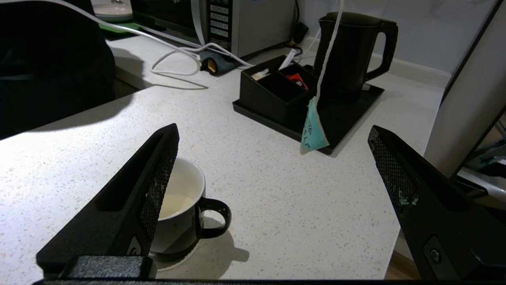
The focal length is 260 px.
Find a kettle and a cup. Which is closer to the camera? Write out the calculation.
Kettle: pixel (361, 27), depth ≈ 53.2 cm
Cup: pixel (180, 232), depth ≈ 25.1 cm
Comparison: 25.1 < 53.2
Closer to the camera: cup
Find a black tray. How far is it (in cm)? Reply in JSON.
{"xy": [341, 115], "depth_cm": 57.0}
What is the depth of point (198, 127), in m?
0.507
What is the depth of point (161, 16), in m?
0.875
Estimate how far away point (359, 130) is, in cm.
54.6
